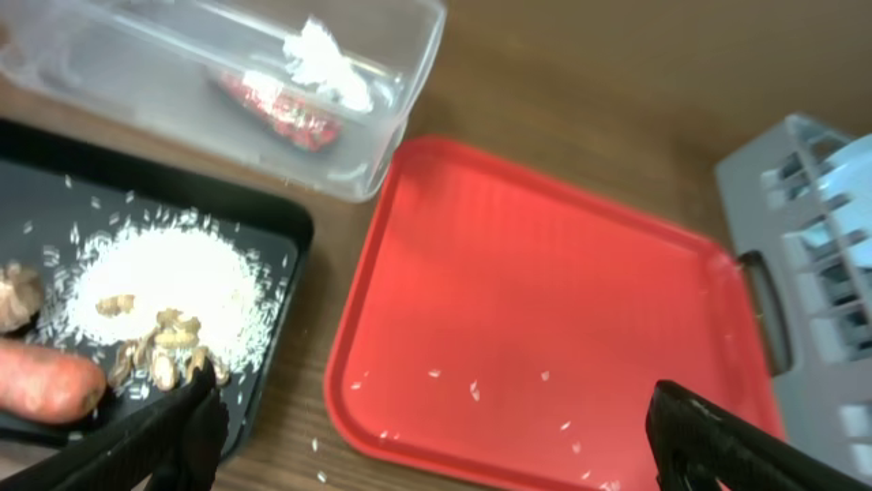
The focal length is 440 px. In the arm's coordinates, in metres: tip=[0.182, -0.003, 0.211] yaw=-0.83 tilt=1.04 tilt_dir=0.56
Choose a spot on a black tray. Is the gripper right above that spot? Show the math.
Black tray: at (44, 157)
Spot straight below the gripper: (324, 479)
Error right in the picture ≈ -0.227 m
Error up in the picture ≈ 0.194 m
Picture right, in the arm's axes = (cos(yaw), sin(yaw)) = (cos(-0.83), sin(-0.83)) = (0.675, -0.738)
Picture up, in the arm's axes = (-sin(yaw), cos(yaw)) = (0.738, 0.675)
Move = error right × picture right + error up × picture up = -0.227 × (0.675, -0.738) + 0.194 × (0.738, 0.675) = (-0.010, 0.298) m
Target = tip + move = (0.182, -0.003) + (-0.010, 0.298) = (0.172, 0.295) m
Length of the move = √((-0.010)² + 0.298²) = 0.298 m
Lined up (within 0.02 m)? 0.298 ≥ 0.02, so no
